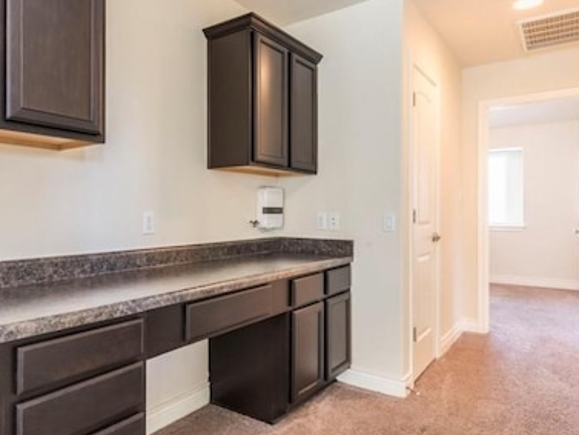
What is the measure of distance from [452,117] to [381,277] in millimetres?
1988

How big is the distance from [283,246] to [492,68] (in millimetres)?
2792

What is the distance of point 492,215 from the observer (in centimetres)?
760

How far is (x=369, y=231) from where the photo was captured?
3068mm

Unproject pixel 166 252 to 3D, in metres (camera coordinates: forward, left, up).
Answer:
(2.42, 0.68, -0.19)

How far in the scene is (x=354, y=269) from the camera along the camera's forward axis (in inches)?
123

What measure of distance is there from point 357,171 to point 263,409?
1.60m

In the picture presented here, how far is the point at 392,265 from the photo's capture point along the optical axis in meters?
2.99

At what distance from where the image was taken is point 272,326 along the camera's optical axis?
8.28ft

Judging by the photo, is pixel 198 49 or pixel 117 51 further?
pixel 198 49

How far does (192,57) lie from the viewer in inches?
104

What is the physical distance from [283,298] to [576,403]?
199cm

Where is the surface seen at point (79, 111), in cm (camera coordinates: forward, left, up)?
(163, 80, 40)

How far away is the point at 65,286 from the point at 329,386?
1.97m

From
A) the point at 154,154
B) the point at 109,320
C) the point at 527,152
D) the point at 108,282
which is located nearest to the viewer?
the point at 109,320

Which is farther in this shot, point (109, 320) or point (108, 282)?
point (108, 282)

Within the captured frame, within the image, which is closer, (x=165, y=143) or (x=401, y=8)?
(x=165, y=143)

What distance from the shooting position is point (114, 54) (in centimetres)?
214

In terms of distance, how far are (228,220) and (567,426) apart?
2216 millimetres

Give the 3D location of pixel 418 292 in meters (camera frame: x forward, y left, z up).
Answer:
(3.35, -0.89, -0.53)

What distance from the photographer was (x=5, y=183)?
169cm

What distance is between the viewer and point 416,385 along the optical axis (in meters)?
3.18

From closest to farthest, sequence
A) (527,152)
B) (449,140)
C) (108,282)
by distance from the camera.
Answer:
(108,282), (449,140), (527,152)
